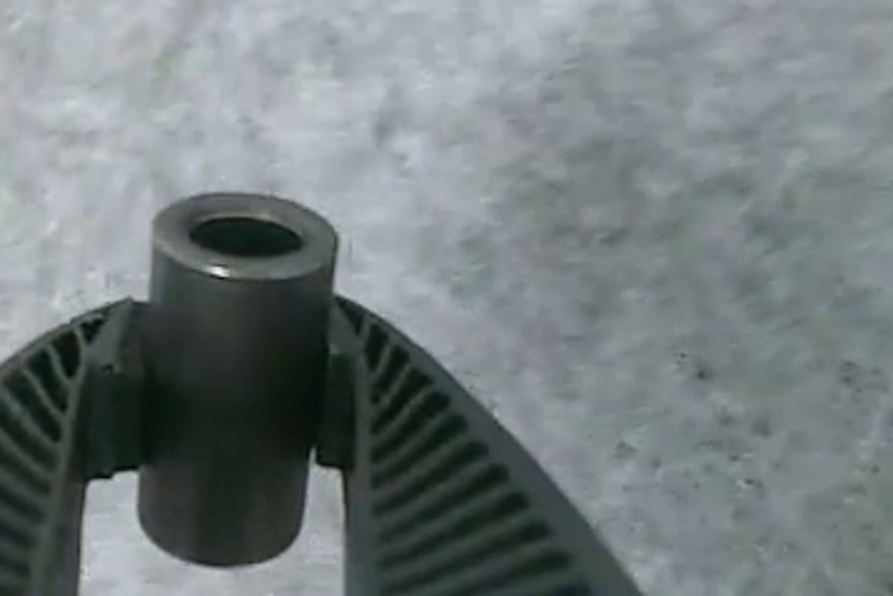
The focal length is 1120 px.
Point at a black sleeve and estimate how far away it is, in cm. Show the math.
Location: (240, 420)
Endpoints: (155, 374), (325, 386)
Size in pixels = √((325 - 155)² + (386 - 374)²) = 170 px
True size ≈ 1.8 cm
Distance from the camera = focal length × true size / size in pixels = 1120 × 1.8 / 170 = 11.9 cm
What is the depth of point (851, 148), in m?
0.22
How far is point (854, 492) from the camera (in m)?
0.20
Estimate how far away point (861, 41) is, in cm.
22.6
